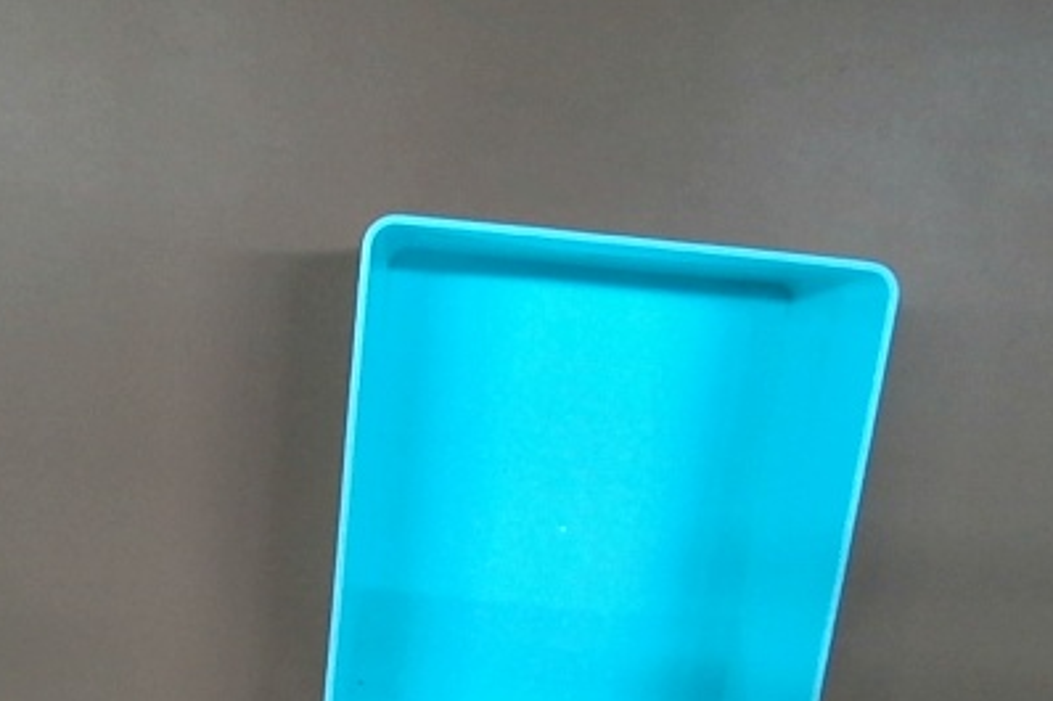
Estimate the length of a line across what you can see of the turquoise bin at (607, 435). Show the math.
Real span ≈ 24.6 cm
Opposite edges: (339, 537), (840, 579)
Apparent span = √((840 − 339)² + (579 − 537)²) = 503 px
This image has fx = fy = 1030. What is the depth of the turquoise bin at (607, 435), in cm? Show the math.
Distance = focal length × real span ÷ apparent span = 1030 × 24.6 ÷ 503 = 50.4 cm
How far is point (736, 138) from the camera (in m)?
0.51
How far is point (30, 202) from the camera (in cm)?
51.6
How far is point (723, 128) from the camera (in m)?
0.50
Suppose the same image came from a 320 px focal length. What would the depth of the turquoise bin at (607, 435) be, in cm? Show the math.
Distance = focal length × real span ÷ apparent span = 320 × 24.6 ÷ 503 = 15.7 cm
